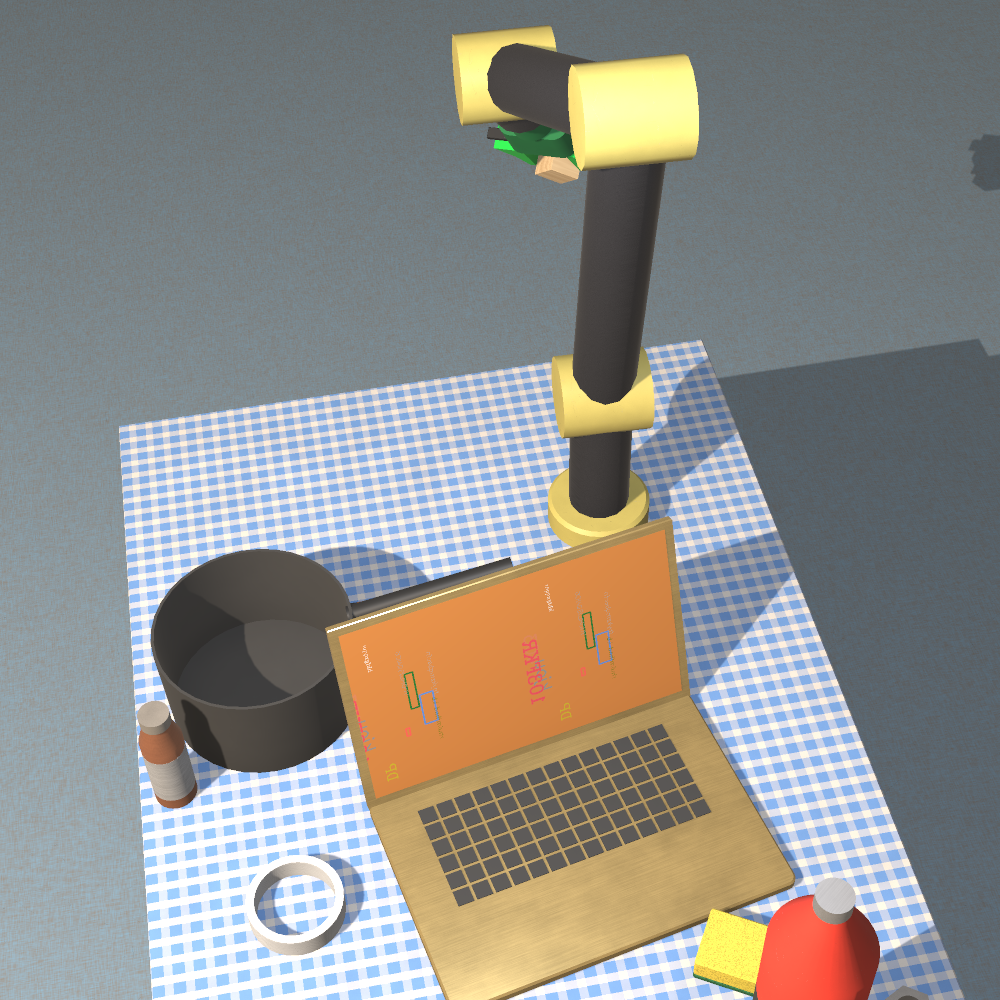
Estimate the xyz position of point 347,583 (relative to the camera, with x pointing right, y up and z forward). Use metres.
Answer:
(-0.167, -0.092, 1.863)

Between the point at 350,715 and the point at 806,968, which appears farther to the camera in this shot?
the point at 350,715

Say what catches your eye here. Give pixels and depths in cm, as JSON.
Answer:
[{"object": "bottle", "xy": [166, 756], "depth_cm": 161.0}]

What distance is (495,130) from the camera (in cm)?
183.6

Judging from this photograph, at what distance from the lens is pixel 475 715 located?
5.424ft

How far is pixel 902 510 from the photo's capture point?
279.1cm

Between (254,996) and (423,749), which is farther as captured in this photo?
(423,749)

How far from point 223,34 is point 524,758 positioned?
2523mm

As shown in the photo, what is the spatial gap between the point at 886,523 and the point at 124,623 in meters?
1.24

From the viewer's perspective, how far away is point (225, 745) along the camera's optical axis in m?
1.67

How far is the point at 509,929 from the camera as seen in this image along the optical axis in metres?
1.57

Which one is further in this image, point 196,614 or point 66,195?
point 66,195

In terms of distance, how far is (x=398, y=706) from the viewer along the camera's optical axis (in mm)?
1615

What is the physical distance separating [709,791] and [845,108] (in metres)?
2.23

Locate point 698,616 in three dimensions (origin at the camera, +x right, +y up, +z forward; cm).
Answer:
(21.3, -12.5, 182.2)

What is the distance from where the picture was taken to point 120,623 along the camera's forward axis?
2669mm

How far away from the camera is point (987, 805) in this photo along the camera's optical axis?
2.42m

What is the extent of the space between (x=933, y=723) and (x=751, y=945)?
1.06 meters
